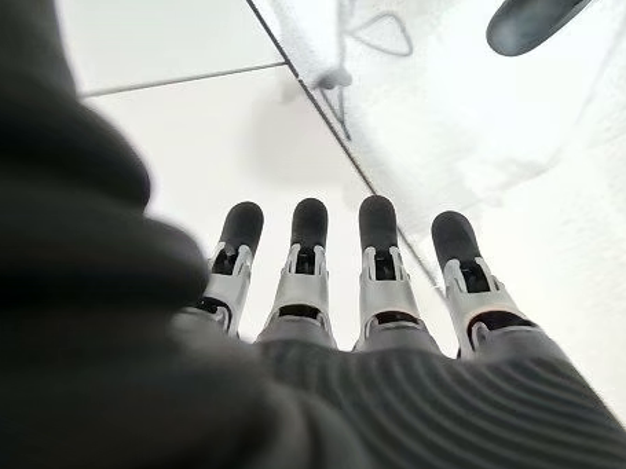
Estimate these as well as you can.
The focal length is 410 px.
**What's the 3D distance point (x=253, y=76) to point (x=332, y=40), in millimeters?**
It comes to 186 mm.

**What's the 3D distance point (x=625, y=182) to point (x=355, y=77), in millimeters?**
It comes to 372 mm.

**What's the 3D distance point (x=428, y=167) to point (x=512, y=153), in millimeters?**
It comes to 107 mm.

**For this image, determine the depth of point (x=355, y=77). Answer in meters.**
That's 0.553 m.

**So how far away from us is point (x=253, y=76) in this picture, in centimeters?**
It's roughly 41.4 cm from the lens.

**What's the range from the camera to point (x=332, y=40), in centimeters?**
It's 54.3 cm away.

